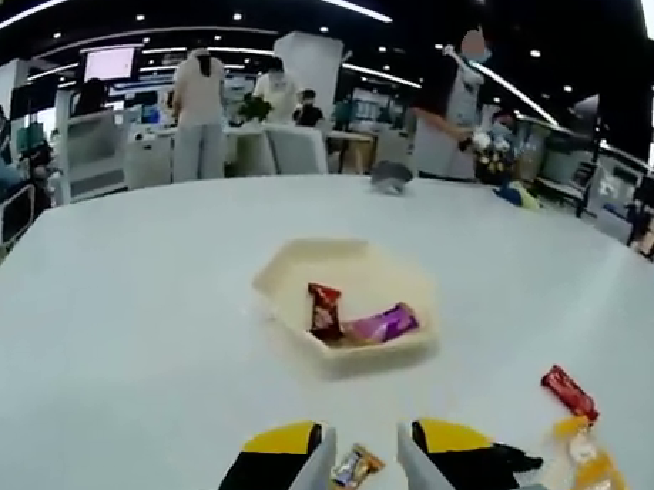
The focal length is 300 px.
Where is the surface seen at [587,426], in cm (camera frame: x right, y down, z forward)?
(23.7, 16.0, 15.9)

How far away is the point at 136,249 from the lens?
0.404 meters

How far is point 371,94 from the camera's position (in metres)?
5.137

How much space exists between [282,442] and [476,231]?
68.8 centimetres

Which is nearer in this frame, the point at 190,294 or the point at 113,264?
the point at 190,294

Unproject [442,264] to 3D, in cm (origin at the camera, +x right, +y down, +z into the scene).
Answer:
(18.8, 2.9, 46.8)

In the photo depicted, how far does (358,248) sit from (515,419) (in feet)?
0.942

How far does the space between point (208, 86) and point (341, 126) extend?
2333 millimetres

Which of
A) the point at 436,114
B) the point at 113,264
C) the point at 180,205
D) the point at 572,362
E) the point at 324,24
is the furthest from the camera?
the point at 324,24

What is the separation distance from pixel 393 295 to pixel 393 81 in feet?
19.155

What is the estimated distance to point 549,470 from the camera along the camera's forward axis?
141 millimetres

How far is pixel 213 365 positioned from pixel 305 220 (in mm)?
372

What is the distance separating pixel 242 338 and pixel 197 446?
120 mm

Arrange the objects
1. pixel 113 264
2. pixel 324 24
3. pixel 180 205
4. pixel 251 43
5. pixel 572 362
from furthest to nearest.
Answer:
pixel 251 43 > pixel 324 24 > pixel 180 205 > pixel 113 264 > pixel 572 362

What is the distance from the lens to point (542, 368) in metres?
0.256

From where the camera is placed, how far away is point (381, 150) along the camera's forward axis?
15.609 ft

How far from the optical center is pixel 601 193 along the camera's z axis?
11.599ft

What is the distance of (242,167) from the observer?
2.999 m

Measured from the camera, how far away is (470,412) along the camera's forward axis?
0.207 meters

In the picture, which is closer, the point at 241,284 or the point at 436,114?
the point at 241,284

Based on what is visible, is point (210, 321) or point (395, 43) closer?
point (210, 321)

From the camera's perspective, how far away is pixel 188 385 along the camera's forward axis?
21.0cm

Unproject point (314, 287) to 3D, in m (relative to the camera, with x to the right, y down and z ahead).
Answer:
(-0.014, 0.046, 0.332)
